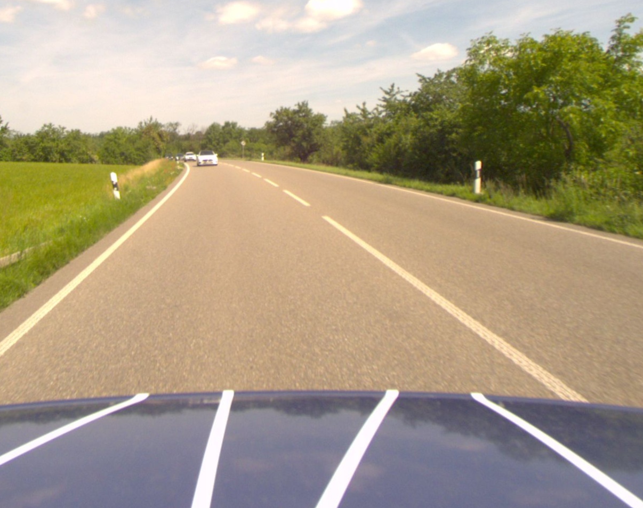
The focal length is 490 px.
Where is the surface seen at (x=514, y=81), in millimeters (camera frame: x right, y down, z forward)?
(5943, -5468, 15927)

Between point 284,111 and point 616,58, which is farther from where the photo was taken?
point 284,111

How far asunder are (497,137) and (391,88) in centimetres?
2415

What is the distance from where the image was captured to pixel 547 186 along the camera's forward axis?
1524 cm

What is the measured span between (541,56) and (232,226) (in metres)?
10.6

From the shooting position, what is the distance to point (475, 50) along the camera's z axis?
16.4 metres

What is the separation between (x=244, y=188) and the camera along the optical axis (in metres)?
18.0

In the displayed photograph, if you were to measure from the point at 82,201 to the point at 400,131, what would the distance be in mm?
17083

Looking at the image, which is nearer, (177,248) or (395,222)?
(177,248)

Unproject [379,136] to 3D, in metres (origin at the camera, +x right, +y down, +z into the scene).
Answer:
(3.36, -7.20, 30.15)

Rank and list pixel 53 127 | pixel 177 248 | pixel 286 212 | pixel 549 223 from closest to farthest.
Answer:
1. pixel 177 248
2. pixel 549 223
3. pixel 286 212
4. pixel 53 127

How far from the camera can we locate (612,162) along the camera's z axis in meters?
13.7

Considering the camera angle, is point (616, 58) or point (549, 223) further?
point (616, 58)

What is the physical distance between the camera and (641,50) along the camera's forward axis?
14.1 metres

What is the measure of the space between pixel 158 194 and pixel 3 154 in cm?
6503

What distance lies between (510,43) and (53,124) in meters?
72.8

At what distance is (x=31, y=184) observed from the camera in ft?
92.7

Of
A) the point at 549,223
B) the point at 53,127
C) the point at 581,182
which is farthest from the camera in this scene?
the point at 53,127

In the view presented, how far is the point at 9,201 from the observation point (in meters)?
20.8

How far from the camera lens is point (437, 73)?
39280mm

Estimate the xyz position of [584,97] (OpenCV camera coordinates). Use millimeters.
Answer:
(7116, -4411, 14446)

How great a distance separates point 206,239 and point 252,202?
16.5 ft

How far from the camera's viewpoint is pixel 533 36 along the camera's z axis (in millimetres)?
15721
